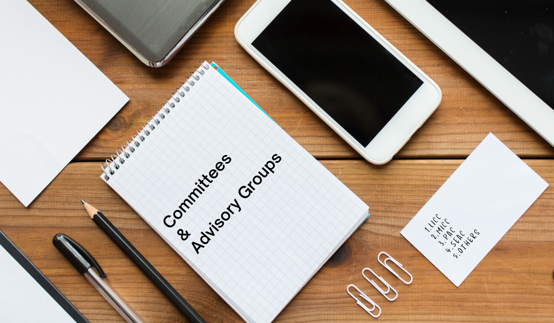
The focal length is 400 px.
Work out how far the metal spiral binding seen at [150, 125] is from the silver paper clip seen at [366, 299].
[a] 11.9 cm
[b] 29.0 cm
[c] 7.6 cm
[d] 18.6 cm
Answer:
d
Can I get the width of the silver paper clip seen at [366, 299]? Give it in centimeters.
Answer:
0.8 cm
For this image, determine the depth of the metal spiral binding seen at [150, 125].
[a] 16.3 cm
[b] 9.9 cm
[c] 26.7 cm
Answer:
c
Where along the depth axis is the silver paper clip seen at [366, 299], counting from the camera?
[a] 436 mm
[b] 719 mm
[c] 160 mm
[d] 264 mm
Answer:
d
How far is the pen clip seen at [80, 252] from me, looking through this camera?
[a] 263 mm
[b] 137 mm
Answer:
a
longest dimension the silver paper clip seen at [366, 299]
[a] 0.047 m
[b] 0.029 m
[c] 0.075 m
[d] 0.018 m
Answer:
b
